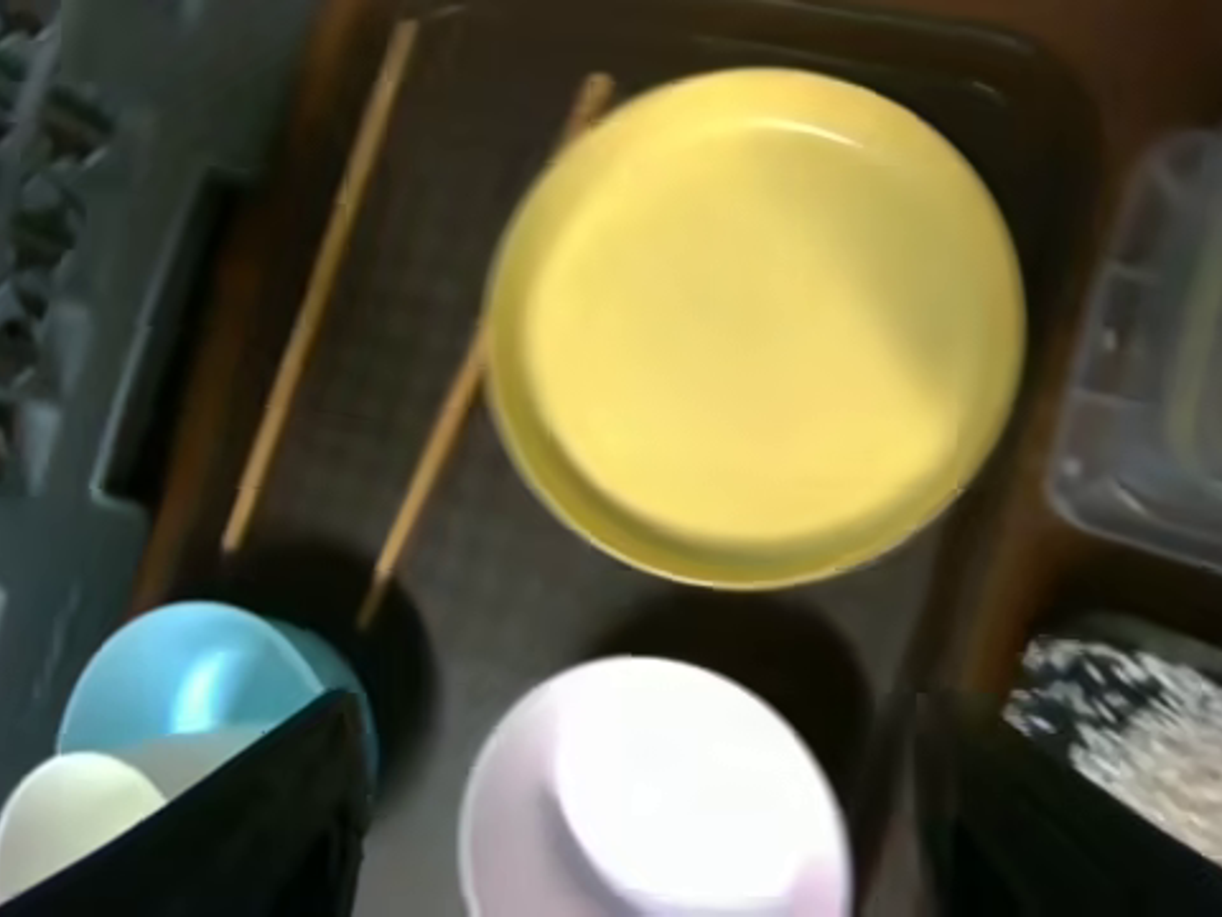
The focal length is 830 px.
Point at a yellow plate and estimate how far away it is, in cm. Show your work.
Location: (752, 317)
Edges: (490, 328), (1022, 328)
Span in pixels = 1022 - 490 = 532 px
Real span ~ 18.6 cm
Depth = focal length * real span / span in pixels = 830 * 18.6 / 532 = 29.0 cm
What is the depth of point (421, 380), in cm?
33.8
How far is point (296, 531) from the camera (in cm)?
34.3
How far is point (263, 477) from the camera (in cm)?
34.9
